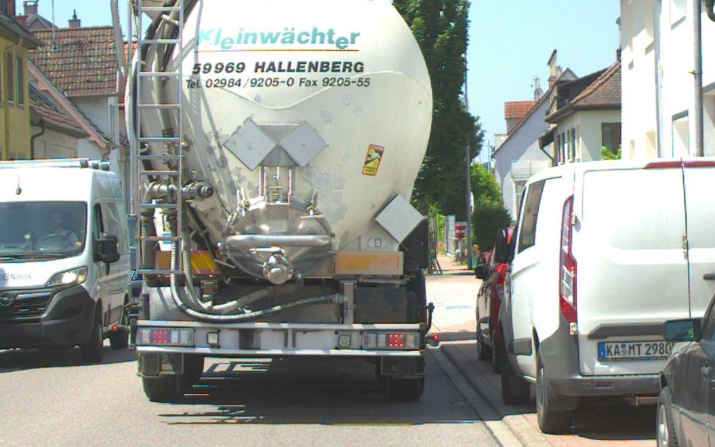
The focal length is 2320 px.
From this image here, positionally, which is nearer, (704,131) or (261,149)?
(261,149)

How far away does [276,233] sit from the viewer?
18044 millimetres

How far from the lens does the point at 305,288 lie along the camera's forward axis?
1839 cm

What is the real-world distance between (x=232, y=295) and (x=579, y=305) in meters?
3.45

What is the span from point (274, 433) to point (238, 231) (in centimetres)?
176

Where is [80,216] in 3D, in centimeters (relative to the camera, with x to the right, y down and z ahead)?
(-353, -9, 2970)

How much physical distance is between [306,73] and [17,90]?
42011 millimetres

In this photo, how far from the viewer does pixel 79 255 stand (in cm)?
2848

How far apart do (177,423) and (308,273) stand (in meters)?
1.59

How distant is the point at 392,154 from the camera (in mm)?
18316

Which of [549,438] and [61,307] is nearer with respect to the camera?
[549,438]

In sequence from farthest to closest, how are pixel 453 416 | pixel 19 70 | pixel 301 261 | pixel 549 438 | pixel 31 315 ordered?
pixel 19 70
pixel 31 315
pixel 453 416
pixel 301 261
pixel 549 438

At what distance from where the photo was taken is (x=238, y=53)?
712 inches

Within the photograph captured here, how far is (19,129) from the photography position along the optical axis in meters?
59.6

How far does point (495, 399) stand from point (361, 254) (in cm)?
288

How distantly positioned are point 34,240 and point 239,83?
1243cm

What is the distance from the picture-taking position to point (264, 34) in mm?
18092

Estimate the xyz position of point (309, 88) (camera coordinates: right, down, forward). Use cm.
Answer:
(-37, -104, 1801)

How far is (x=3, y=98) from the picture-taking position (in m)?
57.0

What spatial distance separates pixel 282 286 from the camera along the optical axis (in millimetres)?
20867

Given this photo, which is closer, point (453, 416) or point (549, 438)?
point (549, 438)

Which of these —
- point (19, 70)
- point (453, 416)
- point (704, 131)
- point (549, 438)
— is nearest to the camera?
point (549, 438)

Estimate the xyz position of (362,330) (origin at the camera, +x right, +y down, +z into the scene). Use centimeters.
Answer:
(4, 82, 1796)
